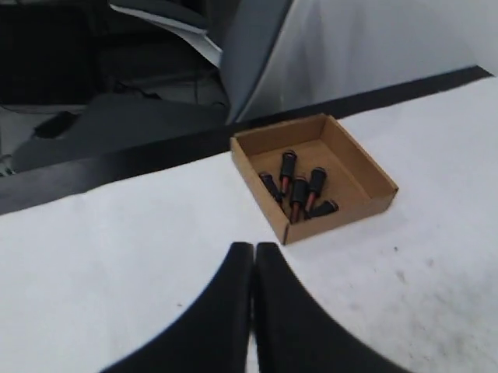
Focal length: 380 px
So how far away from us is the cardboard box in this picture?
approx. 0.495 m
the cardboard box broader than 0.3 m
no
